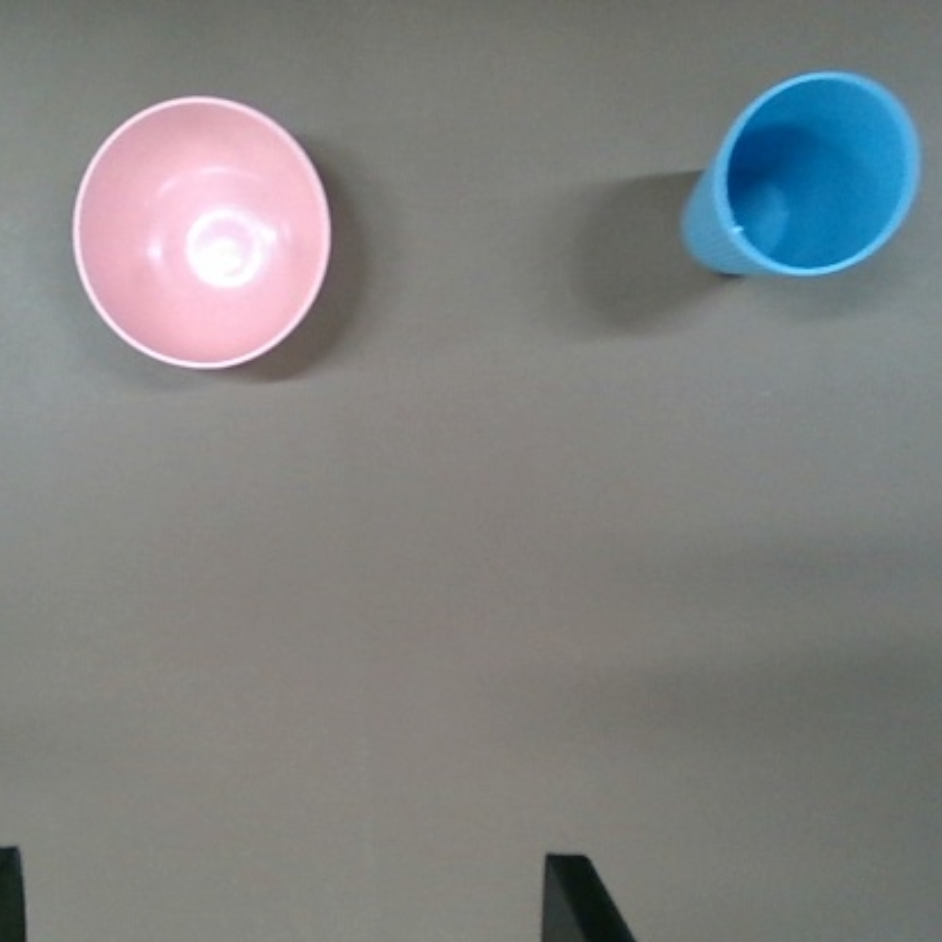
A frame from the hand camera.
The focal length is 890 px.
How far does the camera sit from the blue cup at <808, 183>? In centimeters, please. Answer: about 44.5 cm
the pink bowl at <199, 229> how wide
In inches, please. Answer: about 5.4 in
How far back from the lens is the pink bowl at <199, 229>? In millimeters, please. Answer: about 499 mm
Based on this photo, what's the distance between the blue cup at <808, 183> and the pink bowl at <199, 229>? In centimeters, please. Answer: about 32.3 cm
